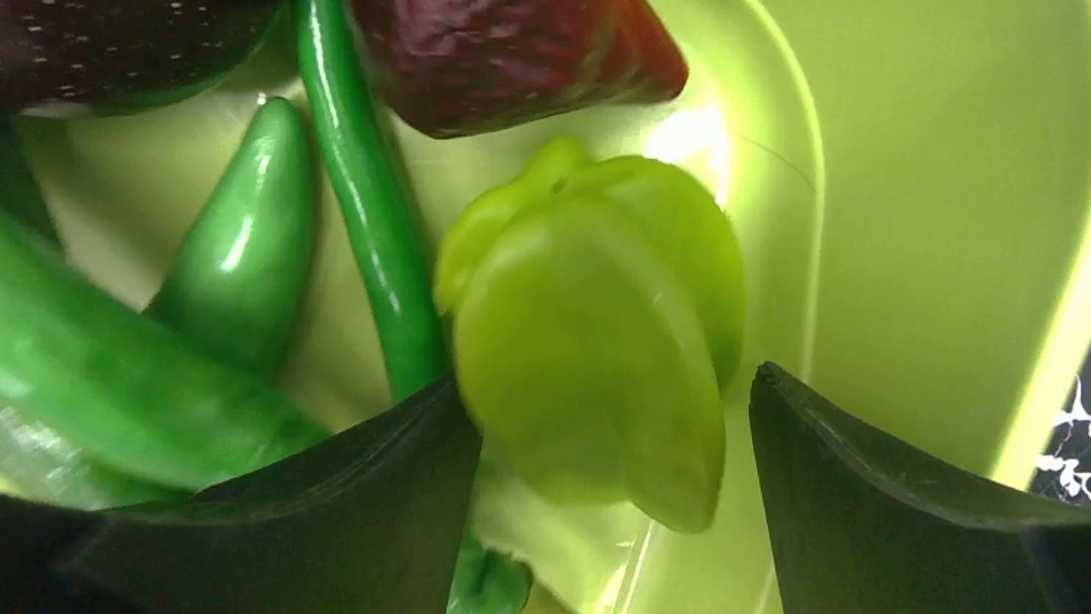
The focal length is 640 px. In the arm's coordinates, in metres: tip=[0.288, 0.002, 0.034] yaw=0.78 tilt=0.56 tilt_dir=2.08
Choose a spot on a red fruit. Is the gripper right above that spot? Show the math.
Red fruit: pixel (511, 30)
Where the gripper would land: (615, 375)
Gap right in the picture ≈ -0.020 m
Gap up in the picture ≈ 0.073 m
Picture right, in the arm's axes = (cos(yaw), sin(yaw)) = (cos(0.78), sin(0.78)) = (0.711, 0.703)
Picture up, in the arm's axes = (-sin(yaw), cos(yaw)) = (-0.703, 0.711)
Move = gap right × picture right + gap up × picture up = -0.020 × (0.711, 0.703) + 0.073 × (-0.703, 0.711) = (-0.066, 0.038) m
Goal = tip + move = (0.288, 0.002) + (-0.066, 0.038) = (0.222, 0.040) m
Length of the move = √((-0.066)² + 0.038²) = 0.076 m
Lined up (within 0.02 m)? 0.076 ≥ 0.02, so no
